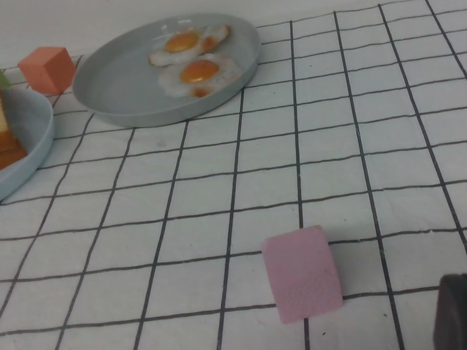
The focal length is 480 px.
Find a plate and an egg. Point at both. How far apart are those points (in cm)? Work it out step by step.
Plate: at (117, 90), depth ≈ 48.8 cm
Egg: at (191, 42), depth ≈ 51.5 cm
Offset in the image plane ≈ 8.9 cm
Depth offset = 51.5 - 48.8 = 2.7 cm
Total distance = √(offset in the image plane² + depth offset²) = √(8.9² + 2.7²) = 9.3 cm
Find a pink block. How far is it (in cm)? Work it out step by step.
Position in the image: (296, 252)
Edges: (290, 232), (314, 315)
Size in pixels = √((314 - 290)² + (315 - 232)²) = 86 px
True size ≈ 4.7 cm
Depth = focal length × true size / size in pixels = 480 × 4.7 / 86 = 26.2 cm
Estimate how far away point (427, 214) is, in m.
0.309
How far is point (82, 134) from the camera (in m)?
0.444
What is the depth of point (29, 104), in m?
0.475
